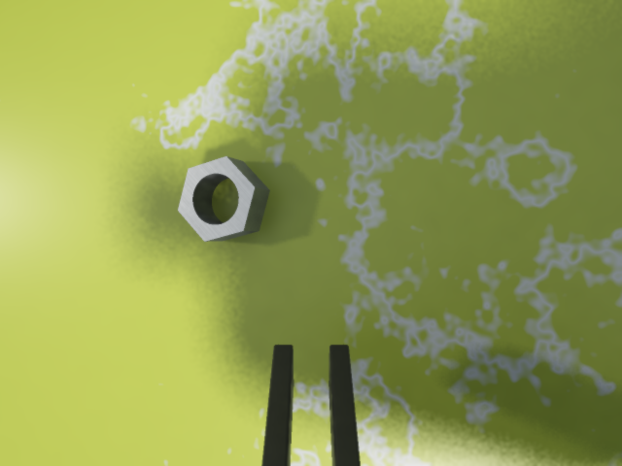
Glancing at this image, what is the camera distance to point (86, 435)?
0.14m

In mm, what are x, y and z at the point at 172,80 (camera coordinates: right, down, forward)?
(-32, -36, 130)

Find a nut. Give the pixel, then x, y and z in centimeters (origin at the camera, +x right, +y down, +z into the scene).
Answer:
[203, 195], at (-2.4, -0.8, 12.2)

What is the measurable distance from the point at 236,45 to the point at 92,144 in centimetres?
4.4

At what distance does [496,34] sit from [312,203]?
0.05m

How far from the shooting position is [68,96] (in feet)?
0.46

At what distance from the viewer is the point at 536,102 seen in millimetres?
105

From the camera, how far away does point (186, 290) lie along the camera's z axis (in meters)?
0.13

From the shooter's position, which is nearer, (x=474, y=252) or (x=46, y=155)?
(x=474, y=252)

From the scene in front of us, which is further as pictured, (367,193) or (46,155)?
(46,155)

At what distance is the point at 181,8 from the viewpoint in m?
0.13

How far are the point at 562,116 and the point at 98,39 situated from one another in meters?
0.11

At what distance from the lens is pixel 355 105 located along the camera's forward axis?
0.380 feet

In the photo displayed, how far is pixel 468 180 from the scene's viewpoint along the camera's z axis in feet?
0.36

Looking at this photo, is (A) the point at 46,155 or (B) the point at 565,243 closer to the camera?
(B) the point at 565,243

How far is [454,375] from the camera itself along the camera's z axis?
110mm

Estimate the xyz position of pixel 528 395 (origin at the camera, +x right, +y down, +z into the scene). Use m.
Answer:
(0.041, 0.031, 0.105)

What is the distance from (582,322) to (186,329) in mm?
83
